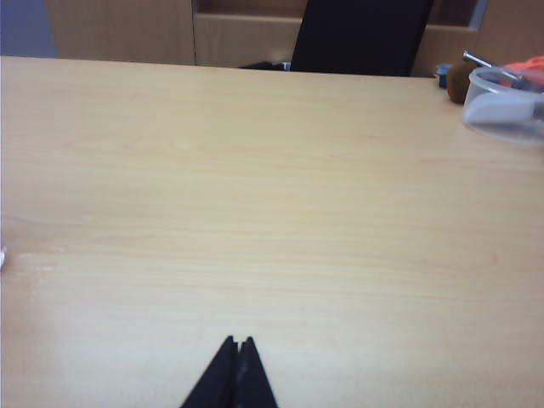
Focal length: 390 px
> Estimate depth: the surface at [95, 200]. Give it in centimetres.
38.5 cm
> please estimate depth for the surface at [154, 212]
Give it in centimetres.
37.3 cm
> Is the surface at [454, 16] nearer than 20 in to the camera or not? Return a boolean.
False
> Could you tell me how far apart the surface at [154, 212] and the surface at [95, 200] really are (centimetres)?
6.4 cm
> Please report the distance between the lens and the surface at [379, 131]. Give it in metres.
0.583 m
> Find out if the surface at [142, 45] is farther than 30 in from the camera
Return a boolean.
True
